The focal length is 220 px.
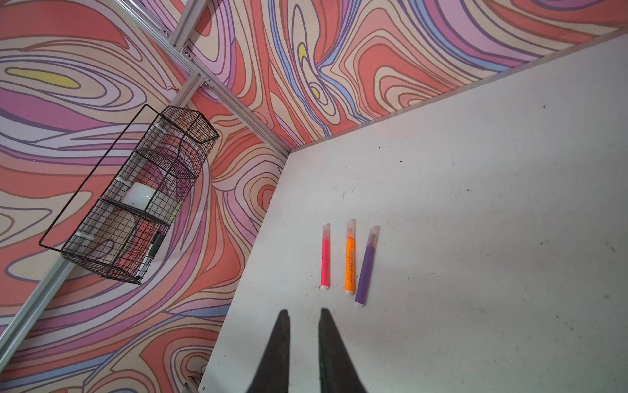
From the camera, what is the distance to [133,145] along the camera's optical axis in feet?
1.807

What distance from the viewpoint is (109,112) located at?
53.0 centimetres

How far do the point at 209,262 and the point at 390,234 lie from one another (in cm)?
52.6

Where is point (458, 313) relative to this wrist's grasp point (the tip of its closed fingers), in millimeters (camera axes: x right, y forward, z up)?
(205, 189, -92)

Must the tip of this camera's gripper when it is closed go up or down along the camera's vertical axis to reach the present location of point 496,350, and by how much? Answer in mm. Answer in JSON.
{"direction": "down", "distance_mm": 113}

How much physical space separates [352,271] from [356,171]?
0.237 m

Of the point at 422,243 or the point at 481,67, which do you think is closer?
the point at 422,243

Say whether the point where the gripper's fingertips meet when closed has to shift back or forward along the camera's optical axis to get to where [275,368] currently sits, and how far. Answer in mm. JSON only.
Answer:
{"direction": "back", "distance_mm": 30}

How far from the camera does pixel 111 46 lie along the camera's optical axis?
1.779 feet

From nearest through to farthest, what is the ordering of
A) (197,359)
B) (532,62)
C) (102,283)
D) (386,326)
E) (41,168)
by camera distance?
(386,326) < (532,62) < (41,168) < (102,283) < (197,359)

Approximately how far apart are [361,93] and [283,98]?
24.1 centimetres

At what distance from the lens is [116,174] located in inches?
19.71

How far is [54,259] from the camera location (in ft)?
1.467

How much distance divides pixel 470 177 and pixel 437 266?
147 millimetres

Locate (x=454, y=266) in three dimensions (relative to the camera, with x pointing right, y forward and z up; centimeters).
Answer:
(21.8, 31.1, -9.4)

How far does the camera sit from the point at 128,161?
20.46 inches

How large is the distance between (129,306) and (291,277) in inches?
15.60

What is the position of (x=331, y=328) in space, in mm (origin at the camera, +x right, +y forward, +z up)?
(11, 81, -45)

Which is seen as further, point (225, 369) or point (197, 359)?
point (197, 359)

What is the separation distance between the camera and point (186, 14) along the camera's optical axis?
517 mm

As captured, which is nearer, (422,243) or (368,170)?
(422,243)

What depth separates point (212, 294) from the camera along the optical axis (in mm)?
661

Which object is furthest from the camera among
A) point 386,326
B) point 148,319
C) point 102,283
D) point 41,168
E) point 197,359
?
point 197,359

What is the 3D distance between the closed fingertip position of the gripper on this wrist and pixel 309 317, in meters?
0.378

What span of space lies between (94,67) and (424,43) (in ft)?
2.420

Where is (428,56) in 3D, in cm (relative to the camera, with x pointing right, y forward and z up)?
(26.5, 45.5, 27.1)

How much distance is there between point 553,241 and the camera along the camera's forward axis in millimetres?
258
